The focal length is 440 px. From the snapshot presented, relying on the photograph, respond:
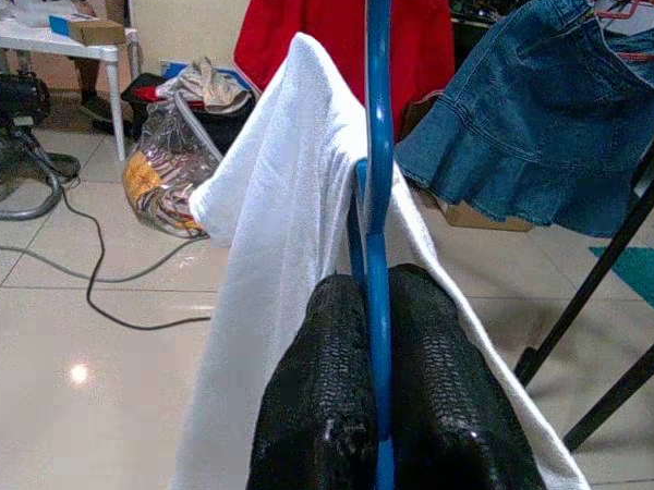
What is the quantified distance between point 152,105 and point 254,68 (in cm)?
57.1

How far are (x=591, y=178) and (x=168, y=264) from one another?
94.6 centimetres

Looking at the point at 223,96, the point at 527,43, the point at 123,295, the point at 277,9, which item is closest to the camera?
the point at 527,43

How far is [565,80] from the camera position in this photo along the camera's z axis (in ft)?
2.060

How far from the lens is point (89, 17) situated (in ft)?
4.554

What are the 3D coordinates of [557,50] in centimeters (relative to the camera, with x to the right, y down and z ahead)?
(32.2, -27.2, 60.1)

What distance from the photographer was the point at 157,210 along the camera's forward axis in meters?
1.166

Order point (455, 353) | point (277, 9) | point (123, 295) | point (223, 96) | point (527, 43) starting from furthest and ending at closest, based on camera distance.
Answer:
point (223, 96) > point (123, 295) > point (277, 9) > point (527, 43) > point (455, 353)

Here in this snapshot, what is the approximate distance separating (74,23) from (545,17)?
1317 millimetres

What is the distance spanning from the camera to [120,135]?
141.4 centimetres

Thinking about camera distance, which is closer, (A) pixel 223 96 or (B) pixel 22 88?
(B) pixel 22 88

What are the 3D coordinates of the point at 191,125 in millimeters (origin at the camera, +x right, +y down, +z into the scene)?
(-367, -324, 1186)

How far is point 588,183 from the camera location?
741 millimetres

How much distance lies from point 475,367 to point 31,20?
5.733ft

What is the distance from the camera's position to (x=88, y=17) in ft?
4.546

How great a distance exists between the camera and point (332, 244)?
11.8cm

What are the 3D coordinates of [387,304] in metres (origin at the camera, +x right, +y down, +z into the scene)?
(0.011, 0.010, 0.076)

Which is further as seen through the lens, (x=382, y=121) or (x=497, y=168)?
(x=497, y=168)

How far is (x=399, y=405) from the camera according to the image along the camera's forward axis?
0.065m

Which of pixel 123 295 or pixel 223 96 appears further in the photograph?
pixel 223 96

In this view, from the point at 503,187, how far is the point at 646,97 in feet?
0.767

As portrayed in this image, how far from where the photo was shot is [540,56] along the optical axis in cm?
61.1

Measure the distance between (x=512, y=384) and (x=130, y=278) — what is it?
1109mm
